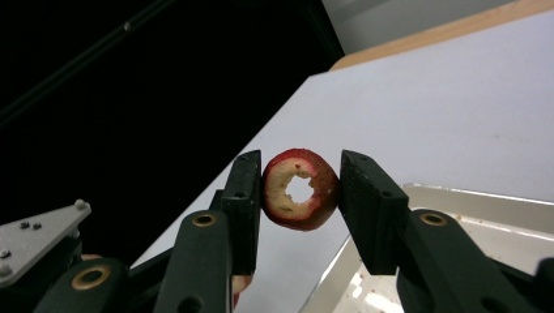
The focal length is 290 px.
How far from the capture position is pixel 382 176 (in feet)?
0.258

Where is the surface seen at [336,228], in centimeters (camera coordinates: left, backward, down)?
(-5.0, -23.9, 6.1)

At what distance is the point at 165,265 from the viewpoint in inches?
2.54

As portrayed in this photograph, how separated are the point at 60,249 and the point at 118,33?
1.126 m

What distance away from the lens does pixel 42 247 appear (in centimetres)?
15.6

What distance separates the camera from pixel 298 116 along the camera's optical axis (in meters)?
0.479

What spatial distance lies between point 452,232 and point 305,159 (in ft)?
0.133

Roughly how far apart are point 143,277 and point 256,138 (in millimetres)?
472

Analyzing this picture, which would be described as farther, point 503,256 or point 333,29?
point 333,29

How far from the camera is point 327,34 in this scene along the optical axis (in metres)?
1.461

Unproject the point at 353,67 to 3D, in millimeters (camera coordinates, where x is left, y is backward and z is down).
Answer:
(-132, -488, -153)

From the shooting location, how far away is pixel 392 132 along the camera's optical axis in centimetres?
28.6

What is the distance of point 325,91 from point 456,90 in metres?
0.236

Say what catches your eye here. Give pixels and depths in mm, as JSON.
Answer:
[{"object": "shallow white tray", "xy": [456, 196], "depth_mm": 174}, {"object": "cored red fruit slice", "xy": [299, 191], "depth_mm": 313}, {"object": "white table", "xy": [444, 103], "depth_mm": 269}]

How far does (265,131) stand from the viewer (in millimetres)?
531

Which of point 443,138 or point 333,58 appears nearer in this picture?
point 443,138

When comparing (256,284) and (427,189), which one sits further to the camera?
(256,284)

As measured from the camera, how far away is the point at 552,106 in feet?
0.647
